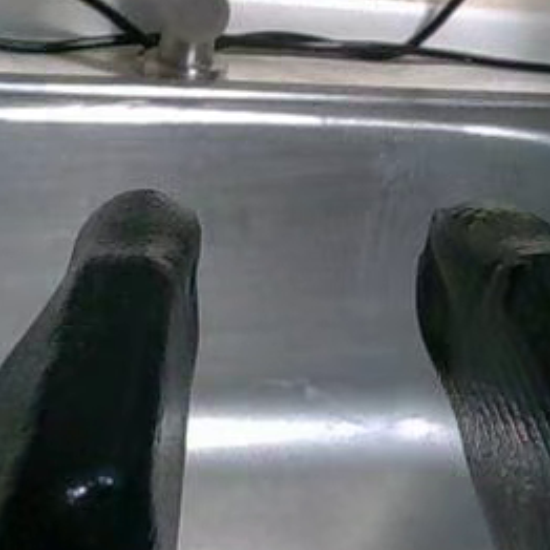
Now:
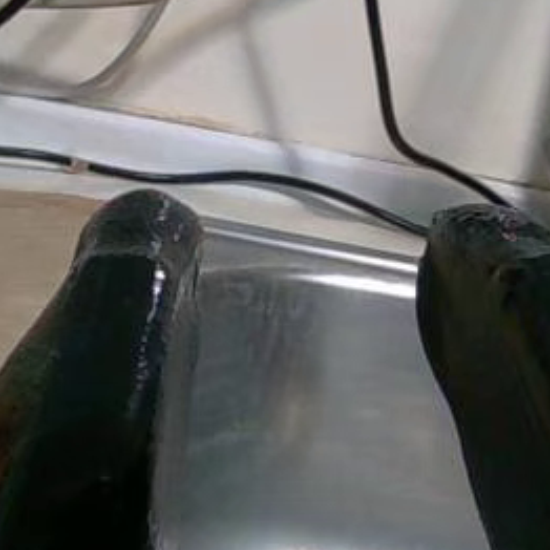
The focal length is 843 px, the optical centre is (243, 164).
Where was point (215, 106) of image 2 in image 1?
out of view
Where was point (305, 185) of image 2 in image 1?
out of view
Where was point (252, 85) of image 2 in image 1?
out of view
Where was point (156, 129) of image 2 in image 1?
out of view
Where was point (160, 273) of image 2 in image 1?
on the gripper
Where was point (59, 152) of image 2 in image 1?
out of view
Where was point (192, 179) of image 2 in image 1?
out of view
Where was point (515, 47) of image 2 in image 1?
out of view
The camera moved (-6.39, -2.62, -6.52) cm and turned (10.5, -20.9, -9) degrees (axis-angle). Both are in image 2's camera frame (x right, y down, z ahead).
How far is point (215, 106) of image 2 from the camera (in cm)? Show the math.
Match in image 1: out of view, so can't triangulate
Estimated depth ≈ 51.9 cm
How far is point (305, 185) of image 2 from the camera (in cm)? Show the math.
Match in image 1: out of view, so can't triangulate
Estimated depth ≈ 50.5 cm
